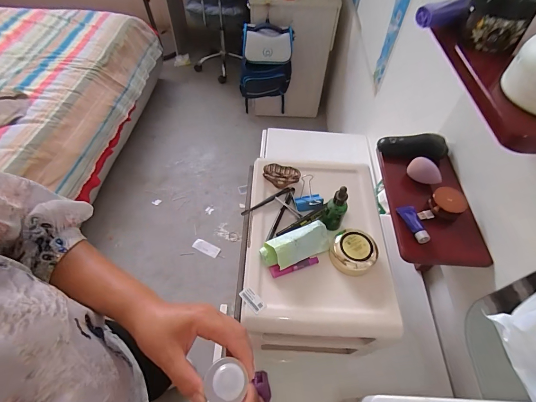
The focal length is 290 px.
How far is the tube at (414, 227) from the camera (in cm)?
46.5
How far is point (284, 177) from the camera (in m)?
0.544
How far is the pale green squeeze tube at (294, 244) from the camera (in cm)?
46.2
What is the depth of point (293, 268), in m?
0.449
